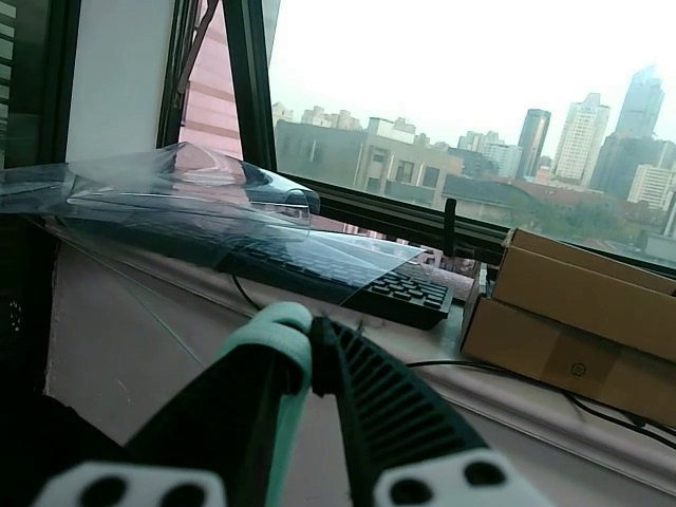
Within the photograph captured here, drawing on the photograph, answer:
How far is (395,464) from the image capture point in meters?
0.081

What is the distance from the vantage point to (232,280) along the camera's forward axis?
17.36 inches

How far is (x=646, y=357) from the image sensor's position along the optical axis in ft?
1.005

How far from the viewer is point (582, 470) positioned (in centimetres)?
32.6

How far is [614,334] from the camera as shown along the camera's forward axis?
30.6 cm

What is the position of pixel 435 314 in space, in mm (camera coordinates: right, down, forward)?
(81, 54, 391)

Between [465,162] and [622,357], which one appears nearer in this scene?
[622,357]

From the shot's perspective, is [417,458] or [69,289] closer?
[417,458]

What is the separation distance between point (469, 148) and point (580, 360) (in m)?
0.349

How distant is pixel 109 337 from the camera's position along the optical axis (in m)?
0.513

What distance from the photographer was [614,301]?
0.301m

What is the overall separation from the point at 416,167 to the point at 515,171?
0.401 feet

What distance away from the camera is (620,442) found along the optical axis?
0.996ft

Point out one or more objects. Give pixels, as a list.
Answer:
- keyboard (349, 277)

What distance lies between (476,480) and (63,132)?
59.6 centimetres

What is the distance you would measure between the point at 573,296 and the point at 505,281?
4.2 cm

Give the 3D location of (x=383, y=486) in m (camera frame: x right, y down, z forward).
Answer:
(0.008, 0.038, 0.076)

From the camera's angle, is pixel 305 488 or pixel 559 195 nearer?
pixel 305 488
